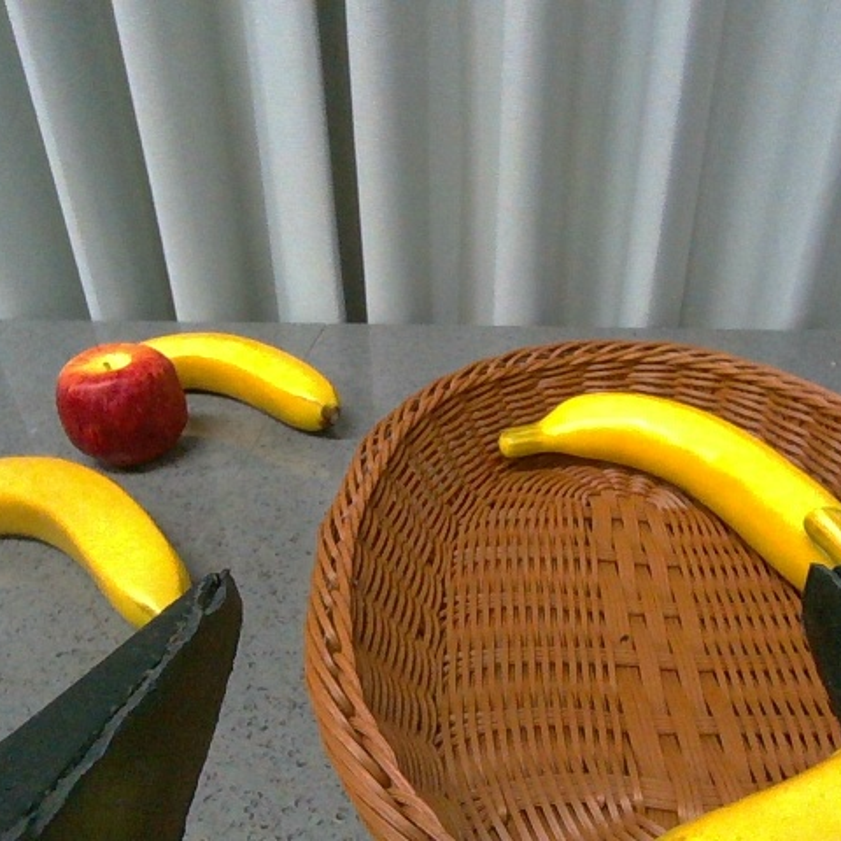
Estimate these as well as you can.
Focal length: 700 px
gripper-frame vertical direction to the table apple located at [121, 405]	Down.
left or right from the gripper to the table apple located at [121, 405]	Left.
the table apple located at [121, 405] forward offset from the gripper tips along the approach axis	10.3 inches.
